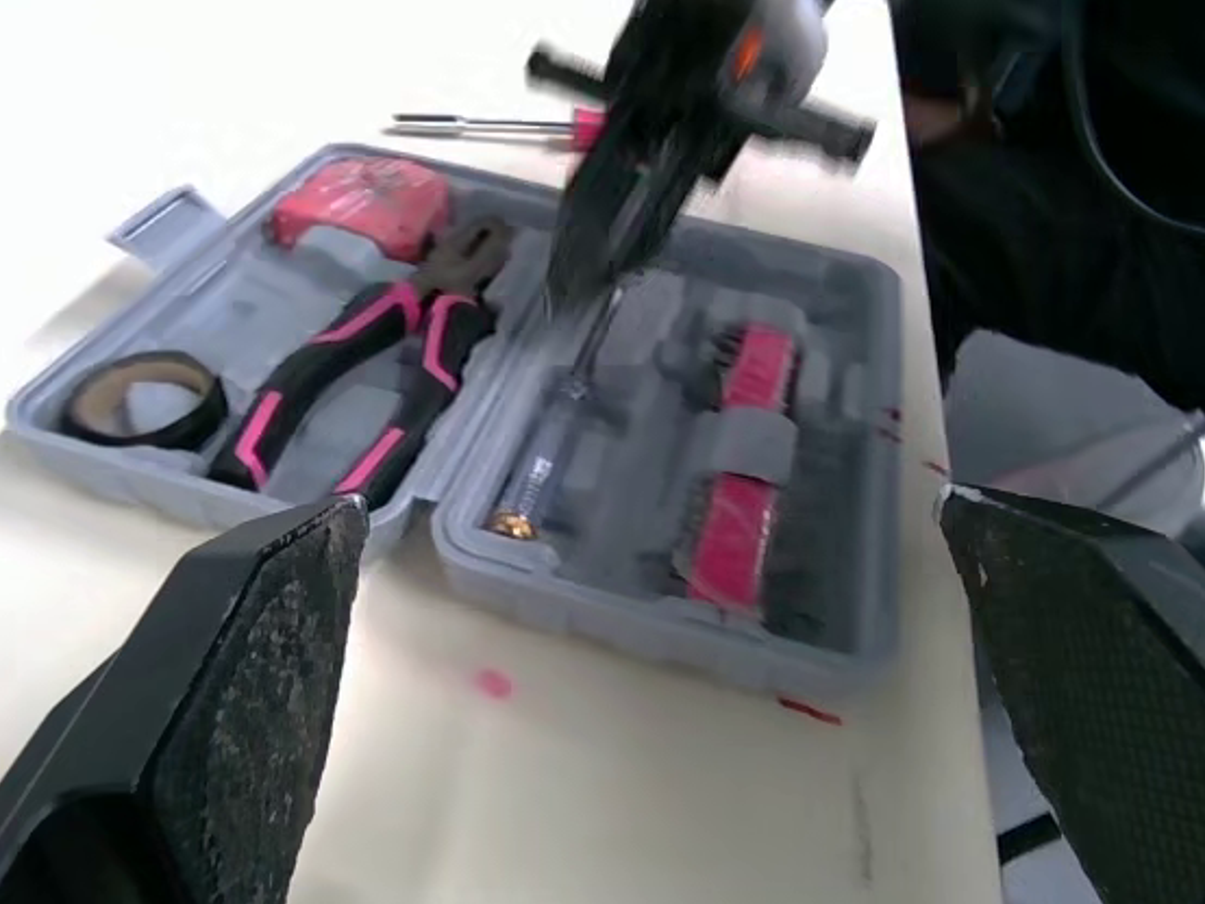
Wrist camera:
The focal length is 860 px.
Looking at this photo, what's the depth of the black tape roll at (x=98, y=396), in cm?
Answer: 24.9cm
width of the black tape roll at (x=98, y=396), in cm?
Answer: 4.6cm
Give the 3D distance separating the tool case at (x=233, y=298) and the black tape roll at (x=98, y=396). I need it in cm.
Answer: 6.5cm
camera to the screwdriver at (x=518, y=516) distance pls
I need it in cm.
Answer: 23.0cm
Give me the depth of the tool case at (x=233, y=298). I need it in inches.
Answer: 11.8in
